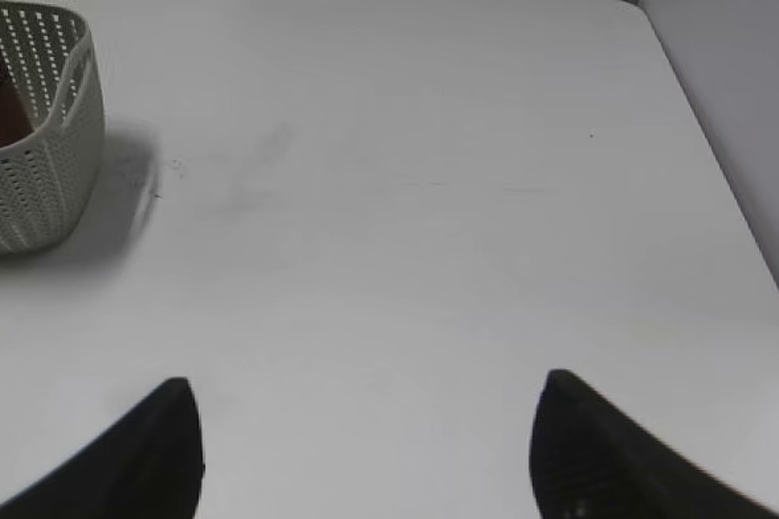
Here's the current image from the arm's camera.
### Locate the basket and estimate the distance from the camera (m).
(17,186), 0.34 m

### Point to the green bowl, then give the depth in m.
I'd need a view that shows the green bowl, and this one doesn't.

